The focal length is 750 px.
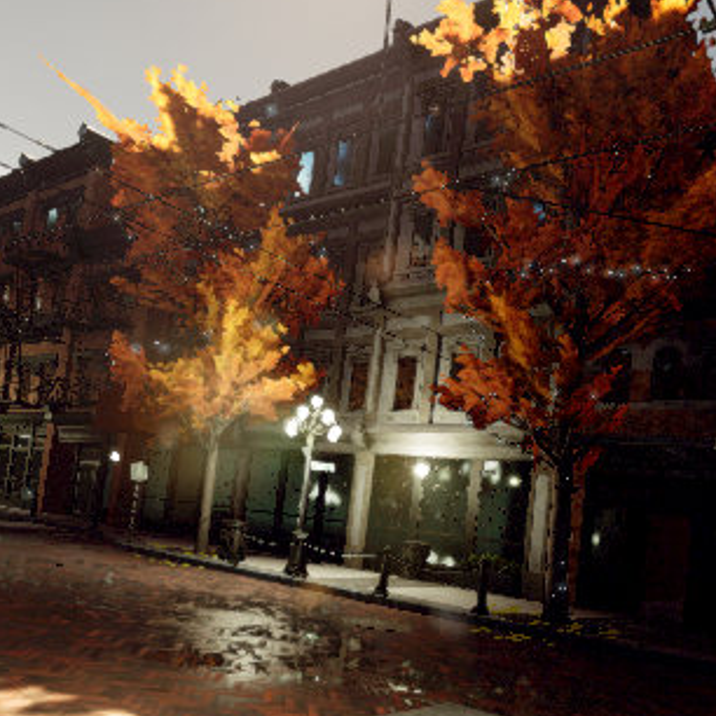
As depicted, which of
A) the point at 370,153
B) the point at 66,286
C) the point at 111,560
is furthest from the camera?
the point at 66,286

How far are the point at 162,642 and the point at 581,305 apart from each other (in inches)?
320

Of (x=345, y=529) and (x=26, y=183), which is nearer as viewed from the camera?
(x=345, y=529)

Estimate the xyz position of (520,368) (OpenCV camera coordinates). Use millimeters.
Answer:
(2640, 238, 12312)

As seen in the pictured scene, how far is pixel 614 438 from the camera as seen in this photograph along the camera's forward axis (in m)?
12.6

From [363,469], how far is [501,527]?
420cm

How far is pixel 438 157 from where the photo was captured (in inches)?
793

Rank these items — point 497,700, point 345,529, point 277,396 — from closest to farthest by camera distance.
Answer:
1. point 497,700
2. point 277,396
3. point 345,529

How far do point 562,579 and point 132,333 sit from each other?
1988cm

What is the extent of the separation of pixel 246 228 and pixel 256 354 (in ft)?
10.00

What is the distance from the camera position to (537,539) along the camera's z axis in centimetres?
1570

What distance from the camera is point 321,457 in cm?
2062

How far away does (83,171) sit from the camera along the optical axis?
31781mm

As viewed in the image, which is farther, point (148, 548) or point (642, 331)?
point (148, 548)

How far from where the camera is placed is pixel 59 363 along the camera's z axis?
2962cm

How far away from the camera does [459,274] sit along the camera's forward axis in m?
13.0

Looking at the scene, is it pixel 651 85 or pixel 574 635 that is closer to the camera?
pixel 574 635

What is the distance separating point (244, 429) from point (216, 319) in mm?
7218

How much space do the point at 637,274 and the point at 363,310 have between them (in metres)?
9.94

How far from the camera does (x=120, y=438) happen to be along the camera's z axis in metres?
25.7

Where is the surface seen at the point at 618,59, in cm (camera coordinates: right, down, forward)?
(372, -418, 1142)

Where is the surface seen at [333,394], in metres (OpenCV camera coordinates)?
(-0.69, 1.11, 20.76)

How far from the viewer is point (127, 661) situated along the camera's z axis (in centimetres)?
605
